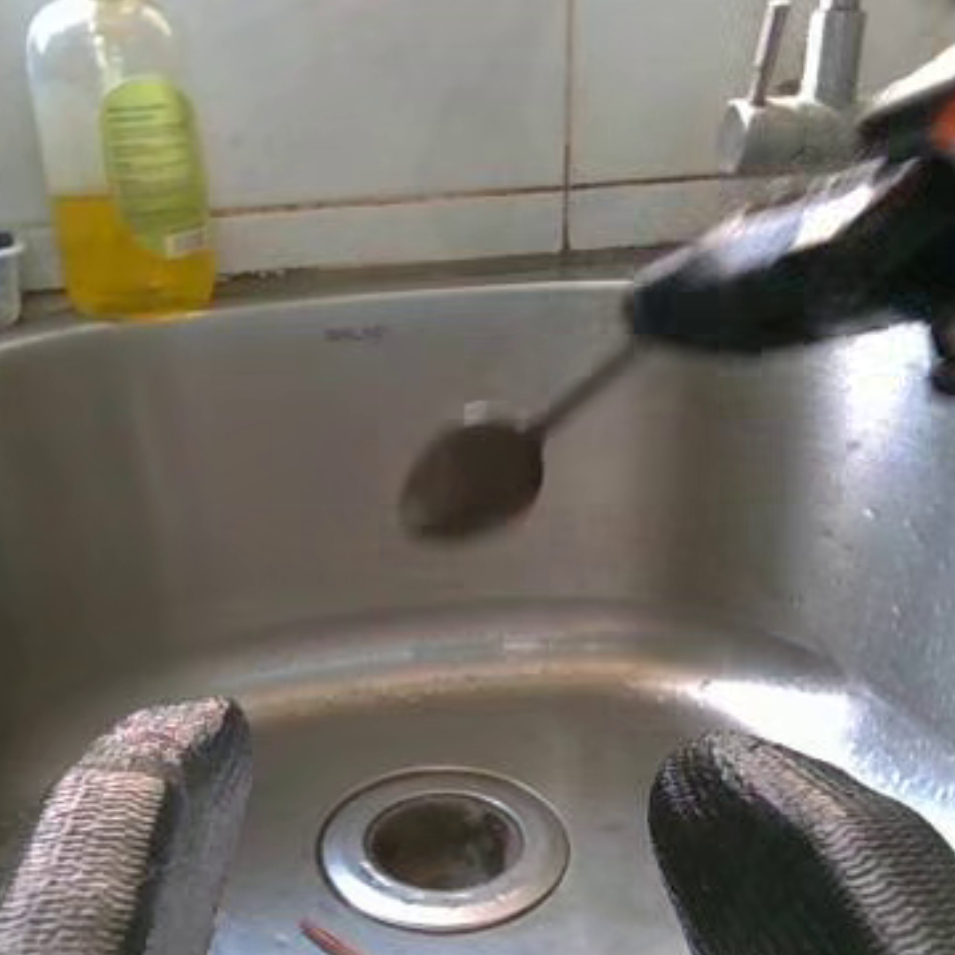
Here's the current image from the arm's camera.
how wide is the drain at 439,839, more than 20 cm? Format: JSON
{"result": false}
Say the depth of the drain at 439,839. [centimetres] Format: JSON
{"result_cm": 46.1}
